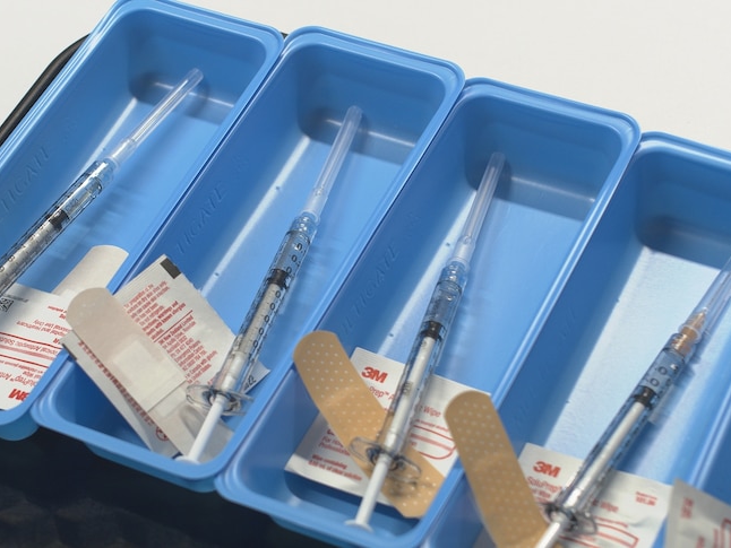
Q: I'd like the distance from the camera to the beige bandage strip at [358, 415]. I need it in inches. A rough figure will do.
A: Along the camera's viewing axis, the beige bandage strip at [358, 415] is 23 in out.
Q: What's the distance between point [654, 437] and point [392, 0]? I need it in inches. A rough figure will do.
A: As the crow flies, point [654, 437] to point [392, 0] is 10 in.
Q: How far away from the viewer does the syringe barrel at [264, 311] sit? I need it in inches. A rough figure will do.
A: Along the camera's viewing axis, the syringe barrel at [264, 311] is 24 in out.
